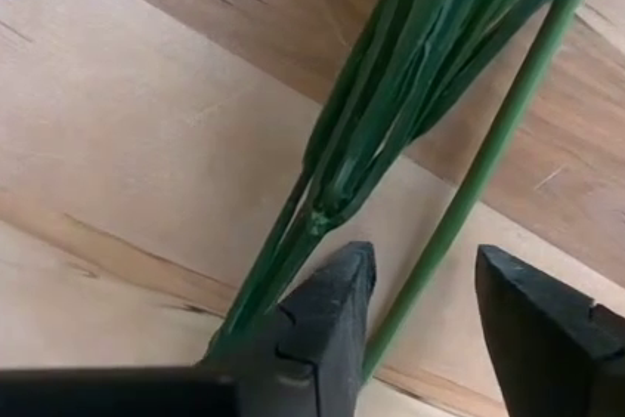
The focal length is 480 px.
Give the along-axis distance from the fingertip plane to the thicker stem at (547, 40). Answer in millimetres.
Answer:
5 mm.
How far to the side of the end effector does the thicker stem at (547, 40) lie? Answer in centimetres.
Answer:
Right by 2.3 cm.
